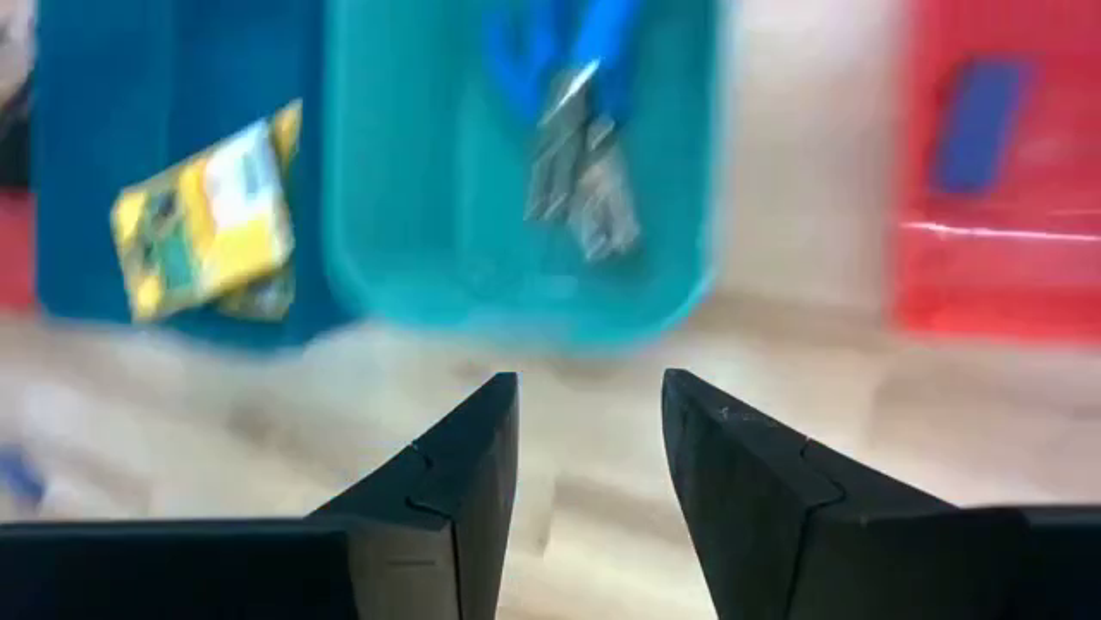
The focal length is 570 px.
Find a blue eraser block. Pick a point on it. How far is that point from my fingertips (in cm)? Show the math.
Where the fingertips would meet: at (602, 405), depth ≈ 10.9 cm
Blue eraser block: at (984, 105), depth ≈ 20.4 cm
Ahead = object depth − fingertip depth = 20.4 − 10.9 = 9.5 cm
Right of the fingertips ≈ 15.0 cm
Down from the fingertips ≈ -9.3 cm
Distance = √(ahead² + right² + down²) = √(9.5² + 15.0² + (-9.3)²) = 20.0 cm
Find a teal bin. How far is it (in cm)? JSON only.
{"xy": [441, 264], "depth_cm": 27.2}
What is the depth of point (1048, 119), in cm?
20.2
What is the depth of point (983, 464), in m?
0.21
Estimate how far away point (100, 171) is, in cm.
32.5
